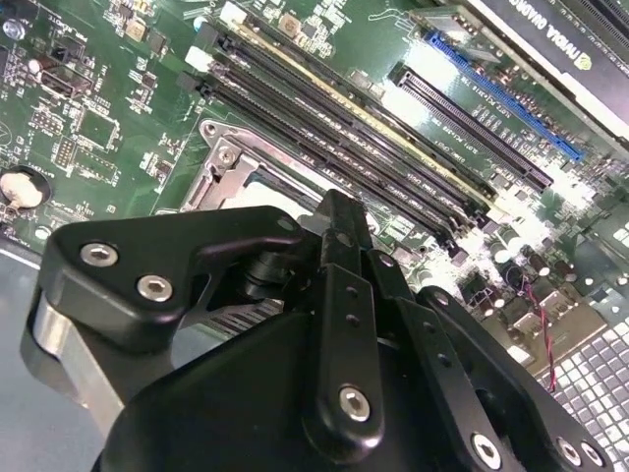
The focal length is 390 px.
Tell me how far into the scene the surface at (464, 345) sits, measured from the camera.

About 10.7 cm.

Which object has the greater depth, the surface at (310, 27) or the surface at (231, 298)?

The surface at (310, 27).

The surface at (188, 366) or the surface at (524, 212): which one is nearer the camera?

The surface at (188, 366).

Compare the surface at (487, 29) with the surface at (200, 82): which one is closer to the camera?

The surface at (487, 29).

What is the direct line distance between the surface at (188, 366) and the surface at (310, 27)?

About 14.4 cm.

